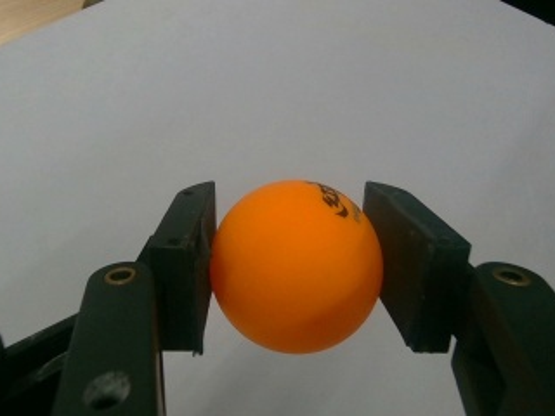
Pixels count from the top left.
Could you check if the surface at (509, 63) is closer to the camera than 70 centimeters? Yes.
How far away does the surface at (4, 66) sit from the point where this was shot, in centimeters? About 21.6 centimeters.
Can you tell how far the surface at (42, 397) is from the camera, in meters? About 0.060 meters.
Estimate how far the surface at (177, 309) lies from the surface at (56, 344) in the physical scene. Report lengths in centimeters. About 2.3 centimeters.
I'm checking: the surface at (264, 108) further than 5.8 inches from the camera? Yes.
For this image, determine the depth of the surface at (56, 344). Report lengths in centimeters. About 6.4 centimeters.
